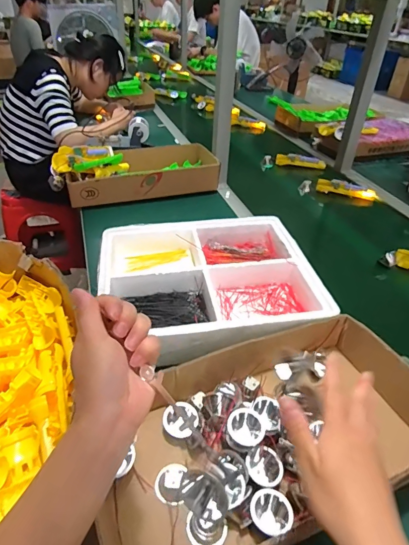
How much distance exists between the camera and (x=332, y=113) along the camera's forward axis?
1461 mm

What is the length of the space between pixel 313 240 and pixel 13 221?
123.1 centimetres

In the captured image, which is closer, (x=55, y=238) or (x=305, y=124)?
(x=305, y=124)

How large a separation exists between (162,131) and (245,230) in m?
0.890

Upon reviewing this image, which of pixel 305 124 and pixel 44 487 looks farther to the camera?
pixel 305 124

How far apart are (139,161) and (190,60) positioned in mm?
1704

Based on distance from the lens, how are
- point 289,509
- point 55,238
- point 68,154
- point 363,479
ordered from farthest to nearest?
point 55,238
point 68,154
point 289,509
point 363,479

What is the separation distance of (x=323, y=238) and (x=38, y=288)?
98.1 cm

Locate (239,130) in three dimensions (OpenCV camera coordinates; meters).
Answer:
(0.148, -0.616, 1.588)

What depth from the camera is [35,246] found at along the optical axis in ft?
6.414

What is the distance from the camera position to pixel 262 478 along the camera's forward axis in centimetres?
46.8

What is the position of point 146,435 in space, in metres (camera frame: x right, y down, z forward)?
(-0.079, 0.216, 0.498)

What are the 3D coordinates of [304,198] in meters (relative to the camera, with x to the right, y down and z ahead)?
(0.355, -0.267, 1.333)

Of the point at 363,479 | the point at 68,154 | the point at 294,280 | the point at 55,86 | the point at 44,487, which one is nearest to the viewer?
the point at 44,487

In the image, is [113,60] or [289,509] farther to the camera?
[113,60]

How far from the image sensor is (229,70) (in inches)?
35.30

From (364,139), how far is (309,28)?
1.264m

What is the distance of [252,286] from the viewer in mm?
720

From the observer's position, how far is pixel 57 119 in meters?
1.275

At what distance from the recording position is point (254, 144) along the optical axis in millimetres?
1603

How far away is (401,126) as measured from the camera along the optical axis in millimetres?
1394

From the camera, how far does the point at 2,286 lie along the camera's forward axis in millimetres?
811

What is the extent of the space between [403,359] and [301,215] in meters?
0.904
